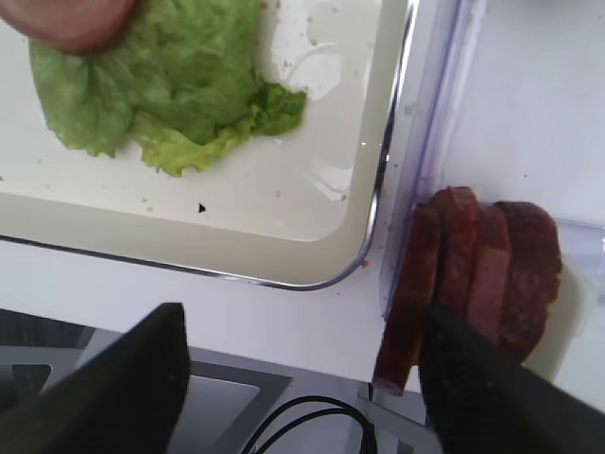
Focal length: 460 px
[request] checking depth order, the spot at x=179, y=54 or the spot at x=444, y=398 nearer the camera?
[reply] Of the spot at x=179, y=54 and the spot at x=444, y=398, nearest the camera position is the spot at x=444, y=398.
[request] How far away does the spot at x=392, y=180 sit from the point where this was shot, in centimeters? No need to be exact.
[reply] The range from the camera to the spot at x=392, y=180 is 19 cm.
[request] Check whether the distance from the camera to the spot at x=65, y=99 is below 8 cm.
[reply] no
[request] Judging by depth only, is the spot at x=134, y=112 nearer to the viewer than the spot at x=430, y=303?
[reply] no
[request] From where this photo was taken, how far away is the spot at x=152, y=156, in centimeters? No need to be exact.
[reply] The camera sees the spot at x=152, y=156 at a depth of 19 cm.
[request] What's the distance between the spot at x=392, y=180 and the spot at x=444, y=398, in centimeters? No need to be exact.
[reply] The spot at x=444, y=398 lies at a distance from the spot at x=392, y=180 of about 11 cm.
